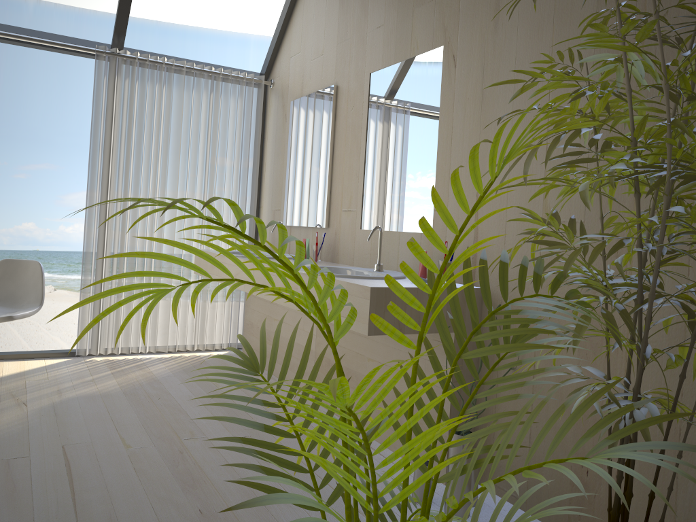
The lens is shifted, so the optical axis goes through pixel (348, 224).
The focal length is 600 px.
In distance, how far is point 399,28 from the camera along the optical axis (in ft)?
10.1

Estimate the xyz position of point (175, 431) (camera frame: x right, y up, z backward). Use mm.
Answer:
(-794, -951, -2773)

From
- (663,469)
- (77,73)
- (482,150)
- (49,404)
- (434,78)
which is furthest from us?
(77,73)

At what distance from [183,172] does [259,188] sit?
0.63 meters

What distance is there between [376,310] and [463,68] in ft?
3.77

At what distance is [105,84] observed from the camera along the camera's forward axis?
407 centimetres

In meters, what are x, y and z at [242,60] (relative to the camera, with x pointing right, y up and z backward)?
(-2.53, 3.95, -14.41)

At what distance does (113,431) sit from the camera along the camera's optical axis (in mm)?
2715

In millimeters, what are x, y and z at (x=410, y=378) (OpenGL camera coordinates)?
(104, -258, -1006)

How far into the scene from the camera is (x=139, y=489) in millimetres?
2156

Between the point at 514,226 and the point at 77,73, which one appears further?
the point at 77,73

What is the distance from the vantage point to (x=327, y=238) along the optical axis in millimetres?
3647

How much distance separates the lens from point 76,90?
43.8ft

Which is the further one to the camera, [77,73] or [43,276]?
[77,73]

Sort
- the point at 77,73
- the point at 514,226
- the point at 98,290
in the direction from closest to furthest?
the point at 514,226 < the point at 98,290 < the point at 77,73

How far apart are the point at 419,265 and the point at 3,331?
12802 millimetres

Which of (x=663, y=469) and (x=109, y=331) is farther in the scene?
(x=109, y=331)

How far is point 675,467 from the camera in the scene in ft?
2.14

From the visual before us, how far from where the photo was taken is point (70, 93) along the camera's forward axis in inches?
524

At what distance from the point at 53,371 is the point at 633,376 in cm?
328

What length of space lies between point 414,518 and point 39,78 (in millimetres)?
14172

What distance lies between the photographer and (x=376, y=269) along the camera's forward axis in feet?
9.30

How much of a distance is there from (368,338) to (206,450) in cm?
89
